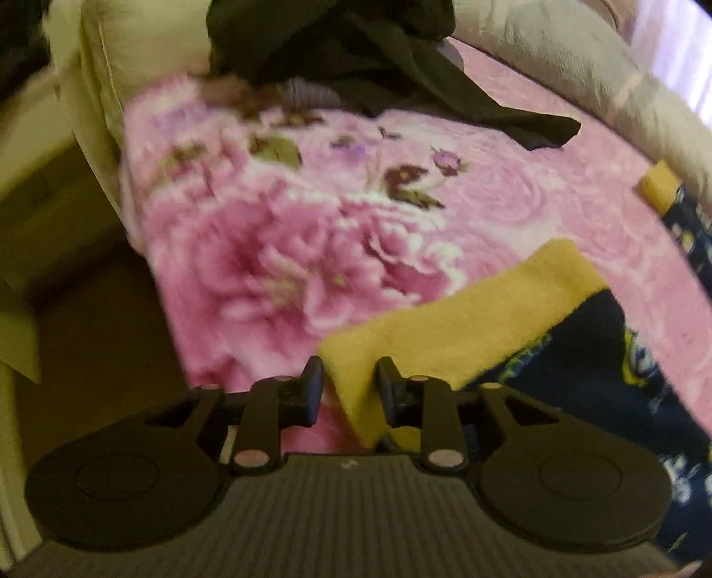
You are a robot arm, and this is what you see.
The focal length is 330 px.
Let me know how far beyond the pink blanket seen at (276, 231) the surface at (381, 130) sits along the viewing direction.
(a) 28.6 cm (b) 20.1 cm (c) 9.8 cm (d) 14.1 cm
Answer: c
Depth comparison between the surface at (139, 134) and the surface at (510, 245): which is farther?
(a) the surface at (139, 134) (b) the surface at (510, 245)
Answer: a
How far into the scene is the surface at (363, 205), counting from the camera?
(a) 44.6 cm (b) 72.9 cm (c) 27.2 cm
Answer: c
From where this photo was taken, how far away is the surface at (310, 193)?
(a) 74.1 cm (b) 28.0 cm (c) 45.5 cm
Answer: b
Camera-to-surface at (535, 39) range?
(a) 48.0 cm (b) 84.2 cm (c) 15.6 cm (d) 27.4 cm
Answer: a
